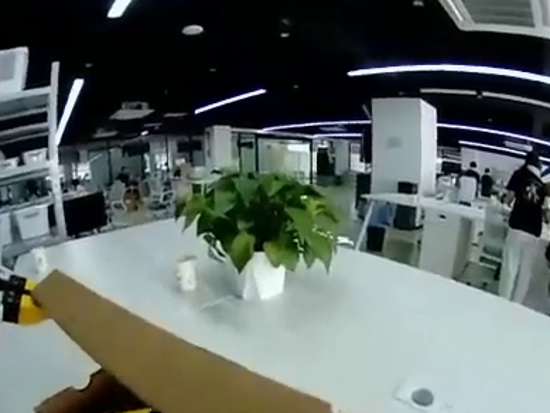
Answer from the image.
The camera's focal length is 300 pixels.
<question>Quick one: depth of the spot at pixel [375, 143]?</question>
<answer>Approximately 5.54 meters</answer>
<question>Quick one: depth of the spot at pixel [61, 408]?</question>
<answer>Approximately 0.22 meters</answer>
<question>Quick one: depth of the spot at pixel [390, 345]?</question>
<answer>Approximately 0.50 meters</answer>
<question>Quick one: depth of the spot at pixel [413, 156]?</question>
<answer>Approximately 5.06 meters</answer>
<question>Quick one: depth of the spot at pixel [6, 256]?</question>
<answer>Approximately 1.34 meters</answer>
